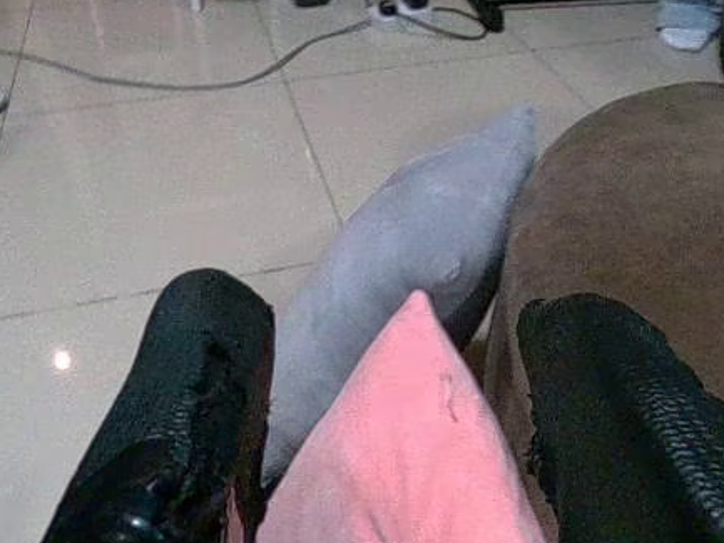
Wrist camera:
Prompt: What's the camera-distance offset of point <420, 331> beyond the pink pillow seen at <420, 528>?
Response: 94 millimetres

Prompt: in the picture how much farther away point <351, 340> is than point <397, 319>
Response: 98 millimetres

Prompt: Find which of point <502, 229> and point <151, 249> lies farther from the camera.
Response: point <151, 249>

Prompt: Camera-to-point <323, 329> range?
Response: 610 millimetres

Prompt: What's the distance from my viewpoint to point <582, 236>?
Response: 437 millimetres

